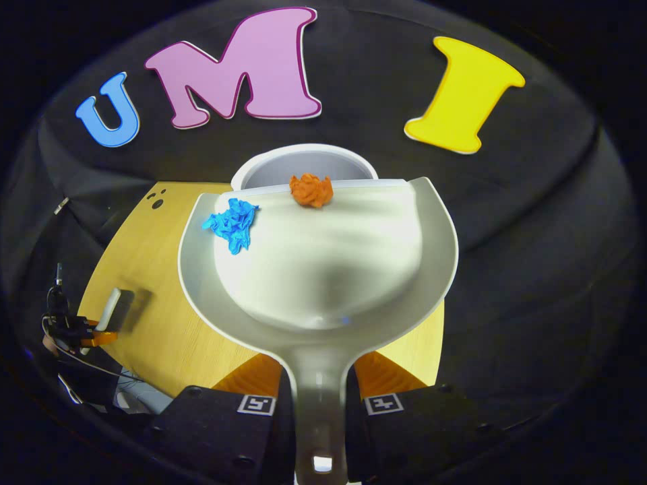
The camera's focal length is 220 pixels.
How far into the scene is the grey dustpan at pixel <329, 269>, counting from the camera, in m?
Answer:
0.155
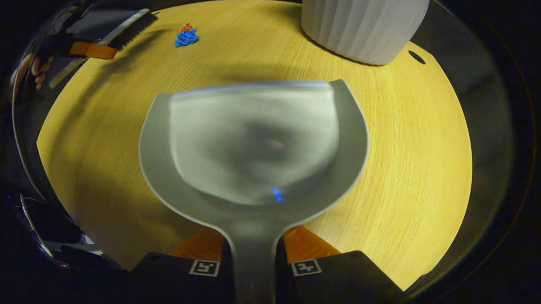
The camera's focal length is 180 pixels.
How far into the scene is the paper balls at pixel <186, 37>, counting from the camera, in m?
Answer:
0.199
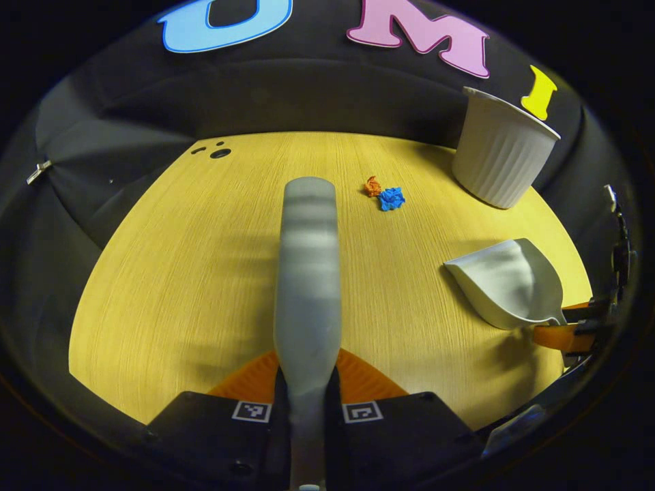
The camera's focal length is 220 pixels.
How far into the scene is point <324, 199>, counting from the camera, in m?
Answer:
0.139
